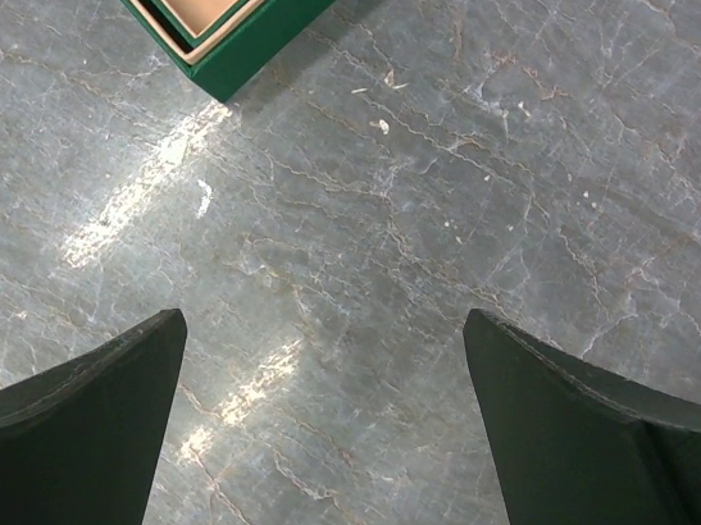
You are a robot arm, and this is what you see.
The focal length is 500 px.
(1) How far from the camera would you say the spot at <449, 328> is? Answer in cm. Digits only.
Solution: 28.7
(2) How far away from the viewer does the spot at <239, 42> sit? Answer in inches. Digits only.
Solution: 8.6
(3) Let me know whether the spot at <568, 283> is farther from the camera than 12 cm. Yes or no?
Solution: Yes.
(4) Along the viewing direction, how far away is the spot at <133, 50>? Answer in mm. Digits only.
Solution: 265
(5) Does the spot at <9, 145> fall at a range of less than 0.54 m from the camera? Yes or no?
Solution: Yes.
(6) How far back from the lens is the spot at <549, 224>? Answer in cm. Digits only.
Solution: 28.0
